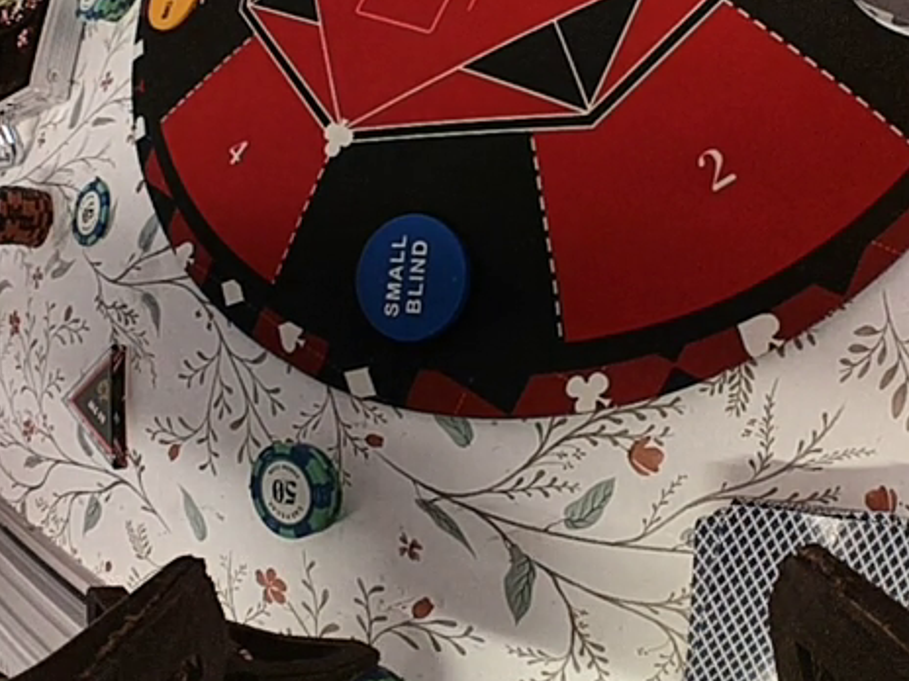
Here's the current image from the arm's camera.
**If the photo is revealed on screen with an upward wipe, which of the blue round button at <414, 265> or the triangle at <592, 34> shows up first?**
the blue round button

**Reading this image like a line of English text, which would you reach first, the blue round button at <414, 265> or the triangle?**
the blue round button

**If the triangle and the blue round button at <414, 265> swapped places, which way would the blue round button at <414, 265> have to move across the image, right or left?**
right

